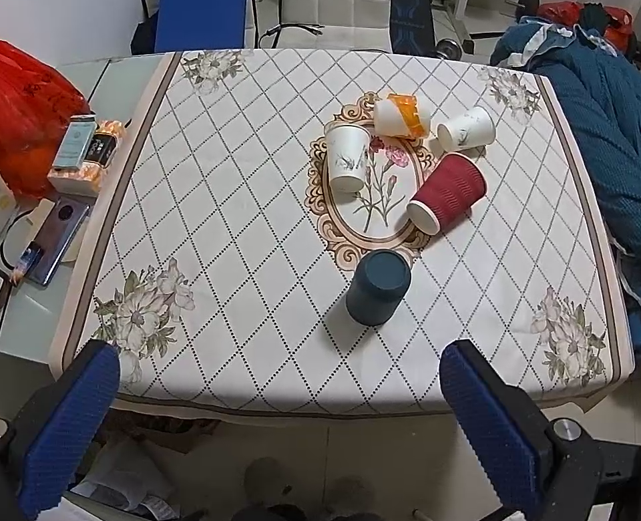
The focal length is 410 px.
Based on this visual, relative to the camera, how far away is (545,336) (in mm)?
534

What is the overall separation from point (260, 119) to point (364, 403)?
0.49 metres

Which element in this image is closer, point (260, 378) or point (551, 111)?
point (260, 378)

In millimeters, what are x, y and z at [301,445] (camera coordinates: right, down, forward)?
(-44, 535, 1098)

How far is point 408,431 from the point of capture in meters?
1.13

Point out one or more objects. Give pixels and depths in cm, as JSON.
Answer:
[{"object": "desk", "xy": [155, 199], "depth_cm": 60.2}, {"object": "dark teal cup", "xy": [378, 287], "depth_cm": 44.8}]

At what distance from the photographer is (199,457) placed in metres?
1.06

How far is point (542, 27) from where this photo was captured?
4.850 ft

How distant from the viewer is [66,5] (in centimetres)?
72.0

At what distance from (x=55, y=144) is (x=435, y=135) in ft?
2.21

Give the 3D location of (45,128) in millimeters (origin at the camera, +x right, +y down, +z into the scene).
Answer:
(-466, -219, 559)

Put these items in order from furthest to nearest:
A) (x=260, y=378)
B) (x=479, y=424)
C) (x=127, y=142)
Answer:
(x=127, y=142)
(x=260, y=378)
(x=479, y=424)

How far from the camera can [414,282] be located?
56.4cm

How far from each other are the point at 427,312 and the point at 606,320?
1.064ft

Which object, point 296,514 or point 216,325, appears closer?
point 216,325

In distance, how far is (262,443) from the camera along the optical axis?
109.6 centimetres

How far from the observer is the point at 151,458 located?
3.423 ft

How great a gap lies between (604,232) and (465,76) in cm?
42.6
